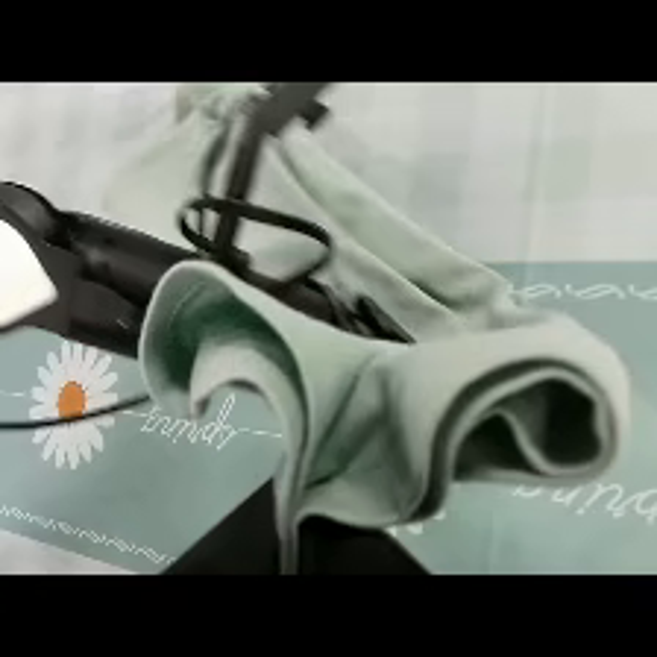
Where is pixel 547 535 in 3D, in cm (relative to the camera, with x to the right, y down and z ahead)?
(15.4, 10.0, 39.6)

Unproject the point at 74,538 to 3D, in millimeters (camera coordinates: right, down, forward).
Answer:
(-187, 154, 599)

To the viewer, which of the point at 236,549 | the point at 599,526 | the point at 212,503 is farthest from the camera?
the point at 212,503

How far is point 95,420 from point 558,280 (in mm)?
403

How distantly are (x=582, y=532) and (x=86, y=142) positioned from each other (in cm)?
55.6

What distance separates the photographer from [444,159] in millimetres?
462

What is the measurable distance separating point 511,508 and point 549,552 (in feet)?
0.10

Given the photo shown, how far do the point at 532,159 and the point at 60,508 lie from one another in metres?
0.48

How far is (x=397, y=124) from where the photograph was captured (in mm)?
485

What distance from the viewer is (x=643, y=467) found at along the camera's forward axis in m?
0.38

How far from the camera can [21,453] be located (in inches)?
25.58

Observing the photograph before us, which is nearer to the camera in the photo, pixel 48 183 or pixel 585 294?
pixel 585 294

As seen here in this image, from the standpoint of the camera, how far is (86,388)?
61.5 centimetres

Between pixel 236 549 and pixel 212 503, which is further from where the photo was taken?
pixel 212 503

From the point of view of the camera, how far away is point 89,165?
25.78 inches

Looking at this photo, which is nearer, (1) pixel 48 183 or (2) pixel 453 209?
(2) pixel 453 209

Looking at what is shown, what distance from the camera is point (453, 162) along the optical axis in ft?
1.50

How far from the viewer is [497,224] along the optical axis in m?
0.44

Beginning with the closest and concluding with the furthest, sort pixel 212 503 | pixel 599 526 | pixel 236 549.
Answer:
pixel 236 549 → pixel 599 526 → pixel 212 503

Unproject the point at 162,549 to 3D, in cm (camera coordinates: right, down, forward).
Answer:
(-9.9, 15.0, 54.3)

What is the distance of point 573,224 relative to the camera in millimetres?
412

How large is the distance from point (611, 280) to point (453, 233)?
104mm

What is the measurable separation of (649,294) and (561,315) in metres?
0.05
